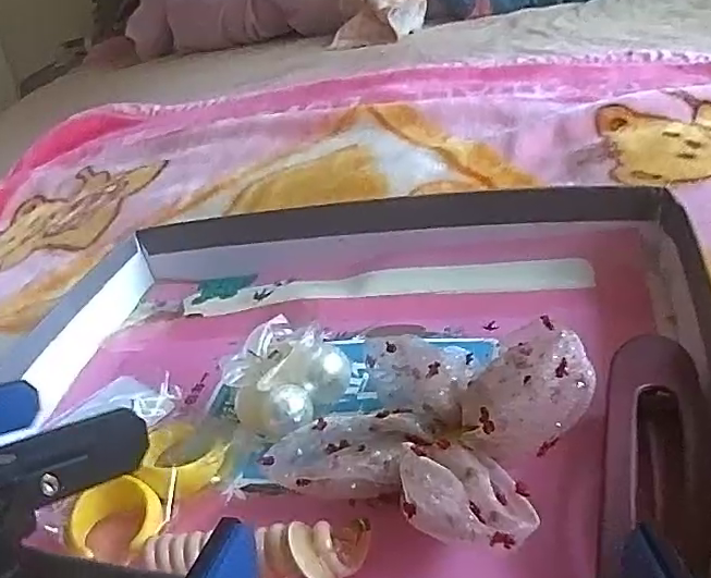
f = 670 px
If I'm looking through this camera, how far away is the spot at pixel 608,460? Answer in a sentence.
The camera is separated from the spot at pixel 608,460 by 0.175m.

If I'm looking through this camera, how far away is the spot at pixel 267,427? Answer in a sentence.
The camera is separated from the spot at pixel 267,427 by 0.243m.

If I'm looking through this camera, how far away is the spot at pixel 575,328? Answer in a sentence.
The camera is separated from the spot at pixel 575,328 by 0.274m.

